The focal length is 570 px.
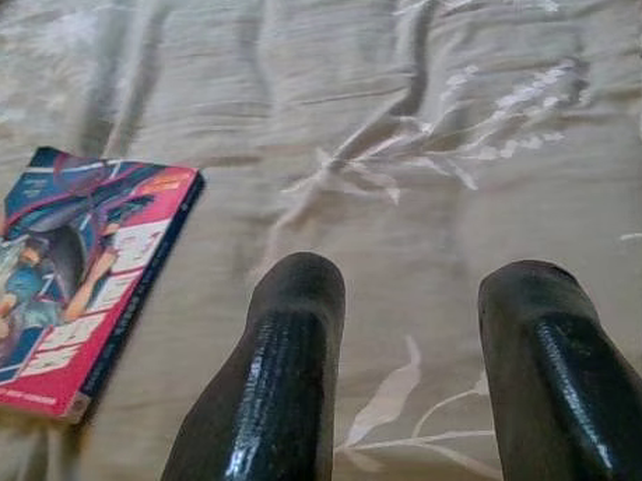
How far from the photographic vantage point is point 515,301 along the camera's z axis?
0.08 meters

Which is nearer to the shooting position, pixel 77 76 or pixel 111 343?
pixel 111 343

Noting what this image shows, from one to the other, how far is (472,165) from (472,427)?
0.675ft

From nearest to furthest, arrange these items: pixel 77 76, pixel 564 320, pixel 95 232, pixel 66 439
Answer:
1. pixel 564 320
2. pixel 66 439
3. pixel 95 232
4. pixel 77 76

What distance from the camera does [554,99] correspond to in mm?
452

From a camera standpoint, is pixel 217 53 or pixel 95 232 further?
pixel 217 53

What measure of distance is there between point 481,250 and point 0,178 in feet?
1.42

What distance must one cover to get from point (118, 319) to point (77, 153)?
0.654 ft

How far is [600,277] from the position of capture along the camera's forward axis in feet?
1.13

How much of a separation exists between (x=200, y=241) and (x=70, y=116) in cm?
22.6

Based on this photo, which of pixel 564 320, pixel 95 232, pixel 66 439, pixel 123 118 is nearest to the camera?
pixel 564 320

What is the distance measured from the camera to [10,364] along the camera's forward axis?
396 millimetres

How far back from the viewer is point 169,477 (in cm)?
6.2

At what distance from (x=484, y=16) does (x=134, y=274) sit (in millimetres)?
400

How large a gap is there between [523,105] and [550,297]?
1.367 feet

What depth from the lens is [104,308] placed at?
1.338ft

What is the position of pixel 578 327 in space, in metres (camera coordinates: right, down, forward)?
(0.034, 0.011, 0.070)

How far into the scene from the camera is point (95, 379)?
380 millimetres

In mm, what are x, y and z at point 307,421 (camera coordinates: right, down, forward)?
(-1, 20, 61)

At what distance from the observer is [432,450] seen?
12.34 inches

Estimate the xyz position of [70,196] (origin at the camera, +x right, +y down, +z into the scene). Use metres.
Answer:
(-0.206, -0.036, 0.482)

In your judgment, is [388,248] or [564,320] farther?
[388,248]

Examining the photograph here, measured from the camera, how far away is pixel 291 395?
0.203 ft
